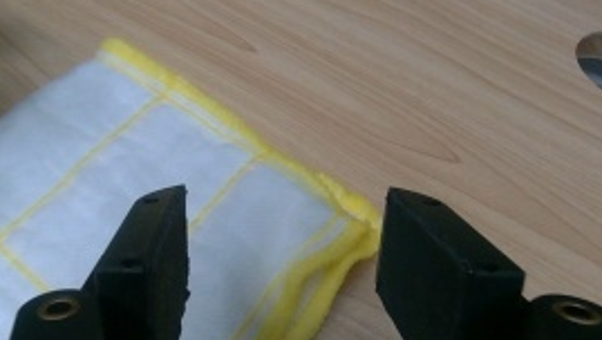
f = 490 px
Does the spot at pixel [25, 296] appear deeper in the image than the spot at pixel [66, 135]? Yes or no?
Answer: No
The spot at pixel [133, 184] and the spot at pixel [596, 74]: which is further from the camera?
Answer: That would be the spot at pixel [596, 74].
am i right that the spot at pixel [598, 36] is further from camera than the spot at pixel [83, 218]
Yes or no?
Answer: Yes
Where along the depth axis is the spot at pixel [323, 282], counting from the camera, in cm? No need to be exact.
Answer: Roughly 16 cm from the viewpoint.
